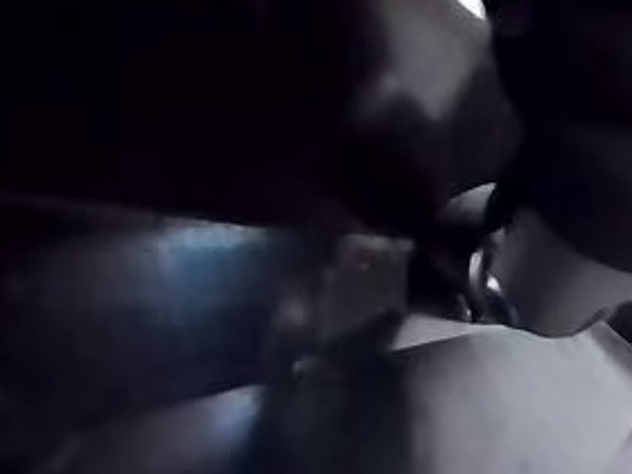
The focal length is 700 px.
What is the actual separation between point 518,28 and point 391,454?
1.85 inches

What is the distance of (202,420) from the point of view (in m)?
0.066

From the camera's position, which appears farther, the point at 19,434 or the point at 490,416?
the point at 490,416

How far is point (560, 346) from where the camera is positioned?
0.124 meters

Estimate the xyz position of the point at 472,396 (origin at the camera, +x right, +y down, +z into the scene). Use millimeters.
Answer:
(21, 22, 96)

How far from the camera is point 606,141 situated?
7.2 cm

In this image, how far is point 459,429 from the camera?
0.292ft

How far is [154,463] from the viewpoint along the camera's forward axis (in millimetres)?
60

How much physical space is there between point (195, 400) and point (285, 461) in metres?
0.011

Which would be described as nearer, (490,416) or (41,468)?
(41,468)

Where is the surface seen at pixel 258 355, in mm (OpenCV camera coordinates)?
(-6, 13, 74)

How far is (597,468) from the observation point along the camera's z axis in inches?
4.04

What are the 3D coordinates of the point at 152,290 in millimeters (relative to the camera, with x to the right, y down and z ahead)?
(-15, 5, 66)

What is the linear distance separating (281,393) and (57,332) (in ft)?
0.085

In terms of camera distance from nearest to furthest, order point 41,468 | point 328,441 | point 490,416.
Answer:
point 41,468 → point 328,441 → point 490,416

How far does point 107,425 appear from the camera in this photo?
0.196 feet

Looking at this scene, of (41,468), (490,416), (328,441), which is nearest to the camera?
(41,468)

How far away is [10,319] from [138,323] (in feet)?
0.039

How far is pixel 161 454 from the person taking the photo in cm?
6.1

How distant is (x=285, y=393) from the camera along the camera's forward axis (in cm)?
7.5

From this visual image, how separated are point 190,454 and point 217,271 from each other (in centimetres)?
1.8

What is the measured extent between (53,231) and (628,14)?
5.3cm

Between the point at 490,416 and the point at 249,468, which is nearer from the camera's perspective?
the point at 249,468
